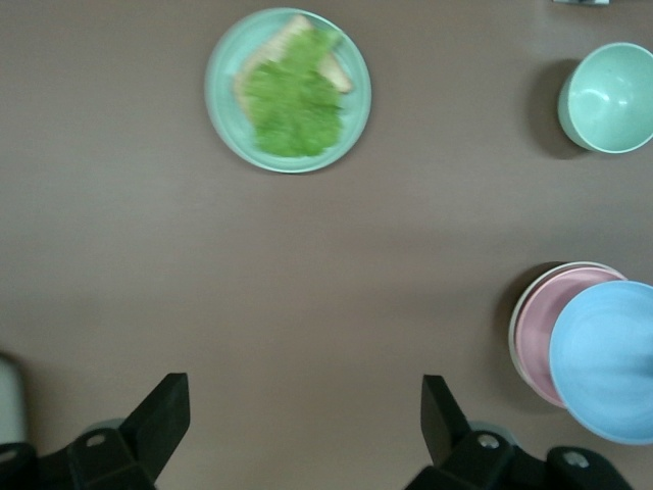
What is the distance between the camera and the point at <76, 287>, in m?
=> 0.515
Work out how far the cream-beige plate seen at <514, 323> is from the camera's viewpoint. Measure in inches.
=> 21.2
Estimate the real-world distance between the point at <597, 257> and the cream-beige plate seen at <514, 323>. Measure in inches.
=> 6.5
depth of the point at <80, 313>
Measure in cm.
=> 51.8
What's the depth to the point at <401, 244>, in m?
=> 0.544
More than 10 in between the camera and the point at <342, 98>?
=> yes
